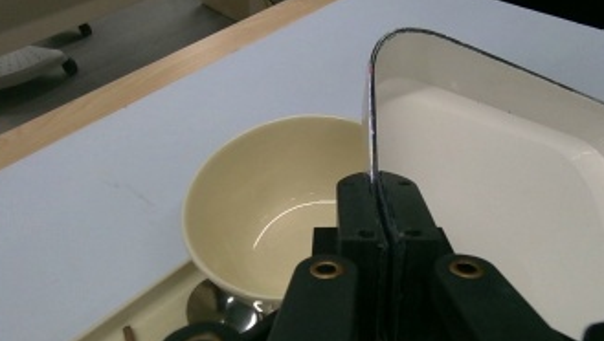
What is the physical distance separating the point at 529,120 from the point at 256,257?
0.178 metres

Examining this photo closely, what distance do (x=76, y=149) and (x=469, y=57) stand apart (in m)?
0.329

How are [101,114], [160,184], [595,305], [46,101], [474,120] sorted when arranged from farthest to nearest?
[46,101] → [101,114] → [160,184] → [474,120] → [595,305]

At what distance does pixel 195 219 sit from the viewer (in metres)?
0.209

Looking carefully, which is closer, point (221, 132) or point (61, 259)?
point (61, 259)

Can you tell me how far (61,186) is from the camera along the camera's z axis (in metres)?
0.332

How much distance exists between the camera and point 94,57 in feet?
5.679

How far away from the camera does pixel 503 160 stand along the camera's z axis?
185 mm

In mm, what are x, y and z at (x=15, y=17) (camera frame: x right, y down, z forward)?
(-780, -419, 1157)

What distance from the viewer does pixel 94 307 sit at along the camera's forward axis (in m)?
0.250

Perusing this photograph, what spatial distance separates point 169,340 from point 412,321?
0.152ft

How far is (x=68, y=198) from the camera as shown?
0.321 metres

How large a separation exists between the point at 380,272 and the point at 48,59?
1.870 metres

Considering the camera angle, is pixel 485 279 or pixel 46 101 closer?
pixel 485 279

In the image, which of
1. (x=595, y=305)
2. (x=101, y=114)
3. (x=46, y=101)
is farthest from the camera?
(x=46, y=101)

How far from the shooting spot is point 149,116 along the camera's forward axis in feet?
1.254

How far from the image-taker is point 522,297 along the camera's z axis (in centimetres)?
6.0

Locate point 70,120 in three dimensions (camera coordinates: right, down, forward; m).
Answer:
(-0.240, -0.052, 0.433)

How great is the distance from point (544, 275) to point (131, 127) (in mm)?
345

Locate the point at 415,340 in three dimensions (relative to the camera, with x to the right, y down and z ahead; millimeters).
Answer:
(23, 35, 79)

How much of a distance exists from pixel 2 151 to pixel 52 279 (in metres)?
0.213

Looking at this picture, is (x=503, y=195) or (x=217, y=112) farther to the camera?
(x=217, y=112)

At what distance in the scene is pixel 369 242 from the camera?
0.255 ft
